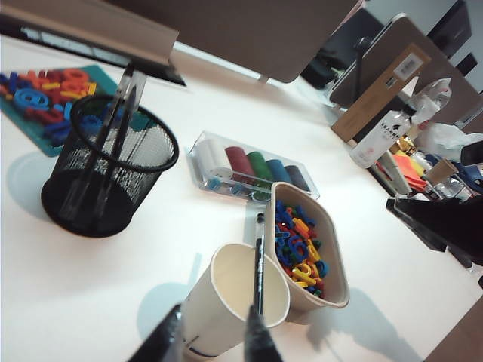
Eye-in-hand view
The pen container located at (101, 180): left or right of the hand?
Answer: Left
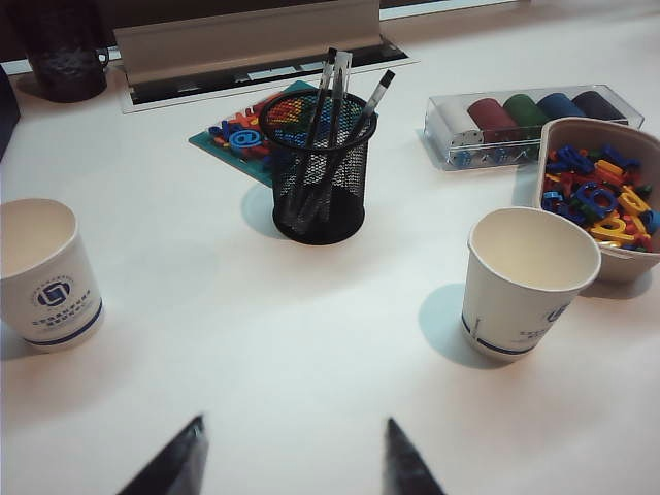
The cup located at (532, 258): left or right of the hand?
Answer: Right
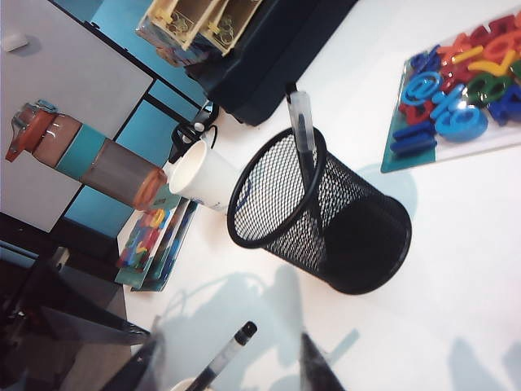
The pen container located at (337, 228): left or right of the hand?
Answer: Right
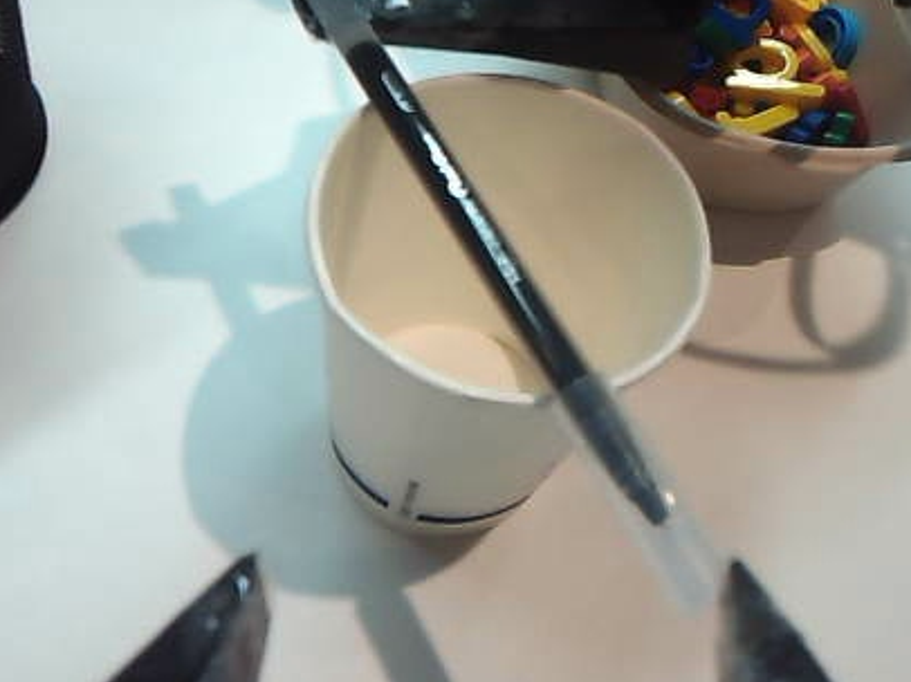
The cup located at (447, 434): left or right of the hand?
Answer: Left
